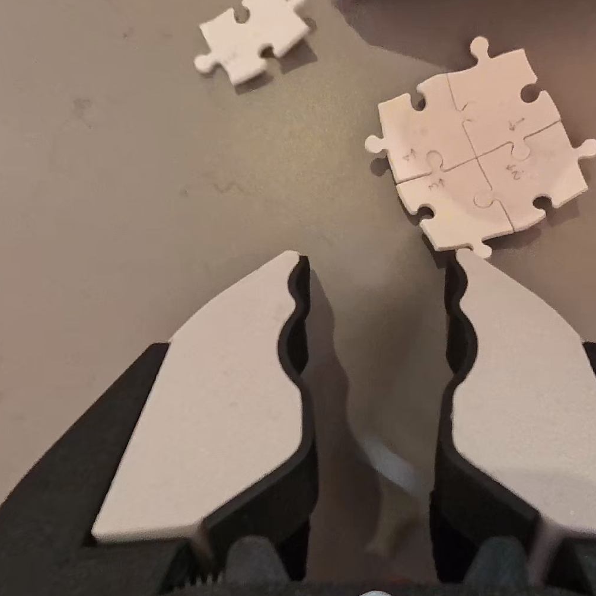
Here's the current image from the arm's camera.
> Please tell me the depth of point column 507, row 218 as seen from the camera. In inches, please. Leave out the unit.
5.4
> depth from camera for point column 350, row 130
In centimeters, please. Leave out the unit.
15.4
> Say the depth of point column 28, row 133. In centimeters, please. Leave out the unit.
17.1
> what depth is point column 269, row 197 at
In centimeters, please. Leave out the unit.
15.7
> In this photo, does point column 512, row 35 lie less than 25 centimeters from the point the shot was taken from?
yes
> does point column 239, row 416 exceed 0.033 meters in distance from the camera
yes
